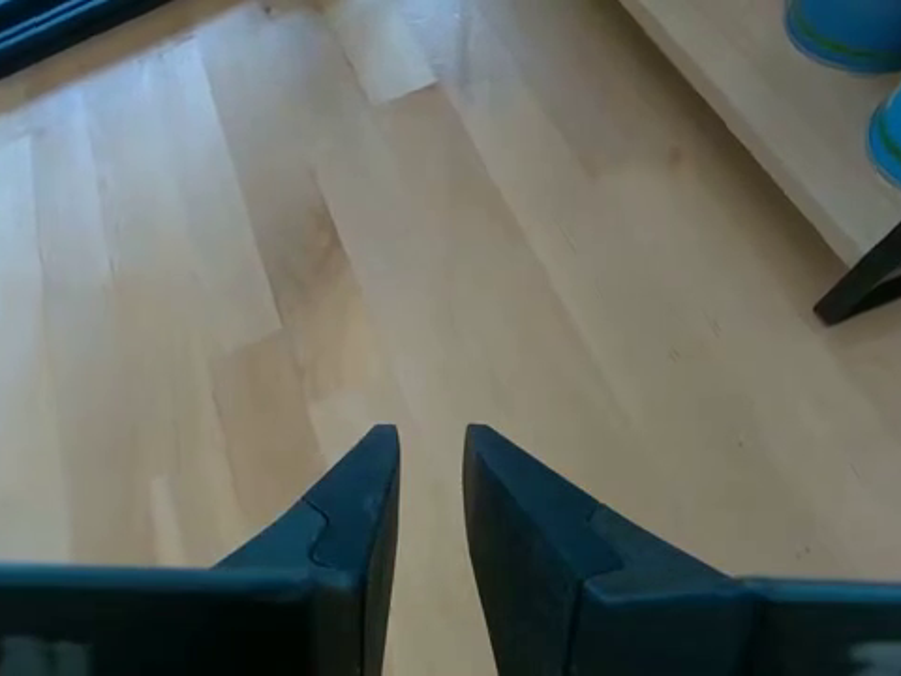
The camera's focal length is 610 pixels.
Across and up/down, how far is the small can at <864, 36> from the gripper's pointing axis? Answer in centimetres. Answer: Right: 20.2 cm; up: 9.2 cm
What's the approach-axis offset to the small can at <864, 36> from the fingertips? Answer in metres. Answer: ~0.193 m
